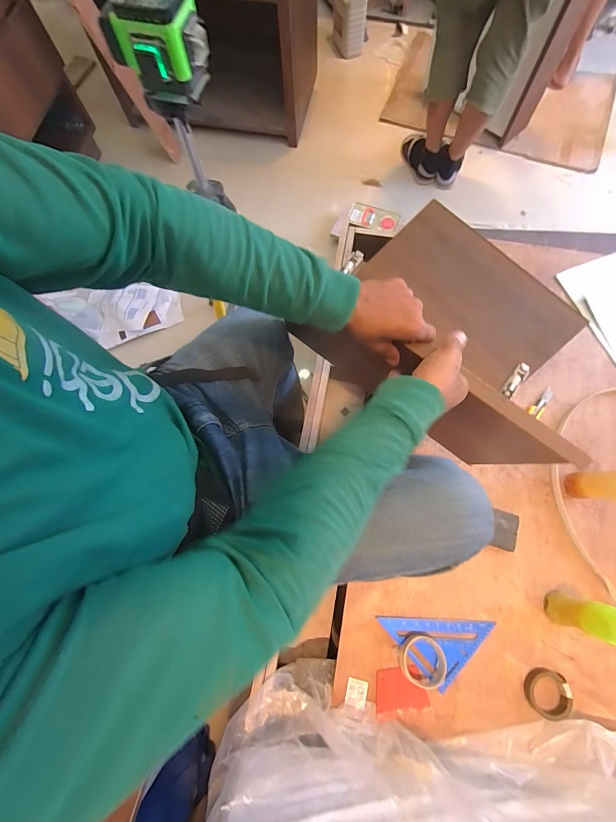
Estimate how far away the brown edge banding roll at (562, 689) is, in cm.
68.8
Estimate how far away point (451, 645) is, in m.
0.71
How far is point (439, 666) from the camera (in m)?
0.70
